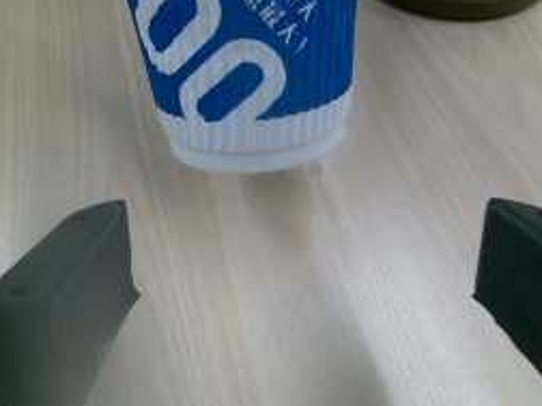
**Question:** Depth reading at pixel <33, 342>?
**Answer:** approximately 0.065 m

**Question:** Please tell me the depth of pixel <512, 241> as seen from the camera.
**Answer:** approximately 0.087 m

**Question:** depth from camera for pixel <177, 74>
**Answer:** approximately 0.125 m

